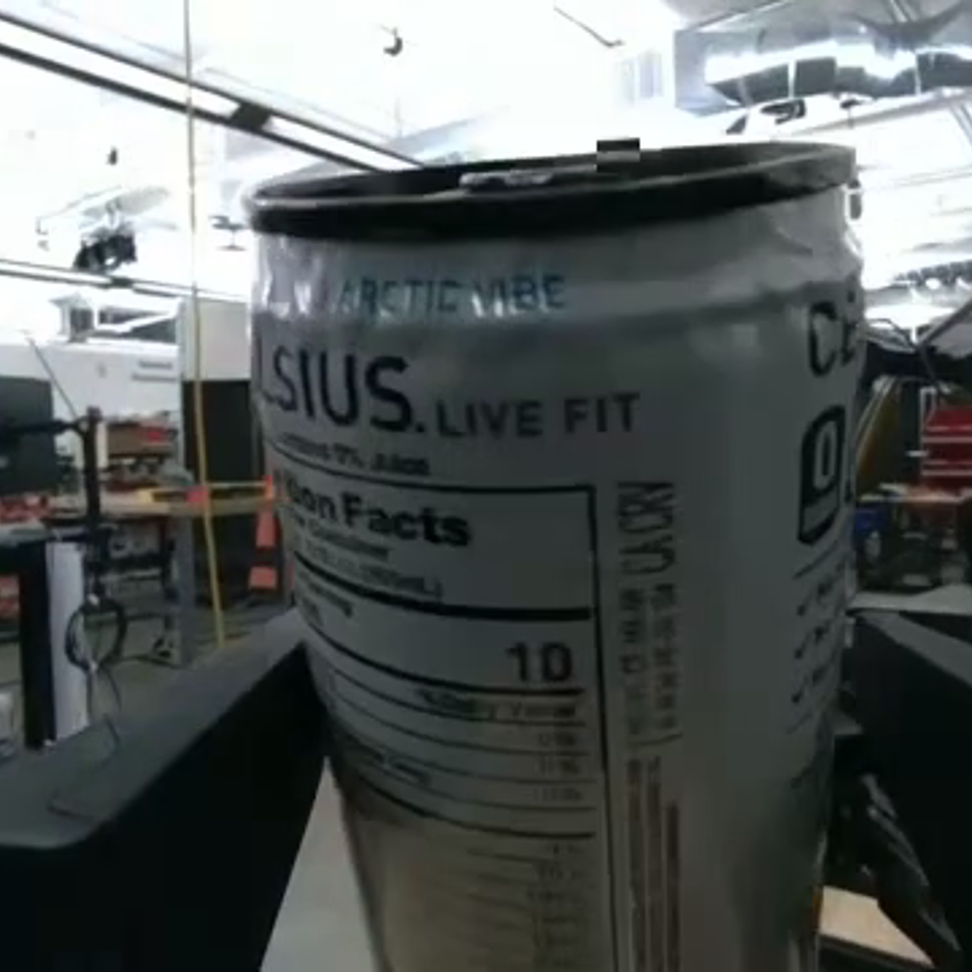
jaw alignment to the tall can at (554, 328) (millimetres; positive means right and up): [-7, 45]
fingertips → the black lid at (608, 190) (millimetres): 63
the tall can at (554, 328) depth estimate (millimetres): 63
